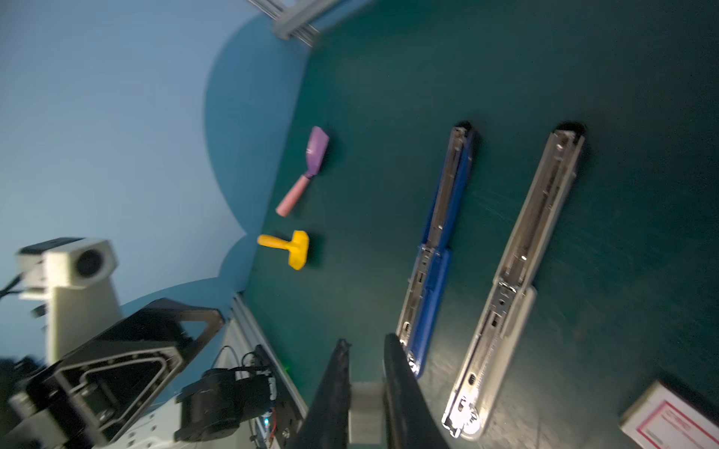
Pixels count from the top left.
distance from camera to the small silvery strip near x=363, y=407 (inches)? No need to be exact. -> Close to 3 in.
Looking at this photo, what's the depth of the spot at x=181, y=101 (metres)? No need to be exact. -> Roughly 0.57 m.
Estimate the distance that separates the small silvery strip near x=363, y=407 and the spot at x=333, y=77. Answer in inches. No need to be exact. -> Roughly 24 in in a straight line.
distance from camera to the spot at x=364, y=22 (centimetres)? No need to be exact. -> Its depth is about 53 cm.
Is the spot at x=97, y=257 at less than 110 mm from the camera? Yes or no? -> no
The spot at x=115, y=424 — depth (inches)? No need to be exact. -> The spot at x=115, y=424 sits about 7 in away.
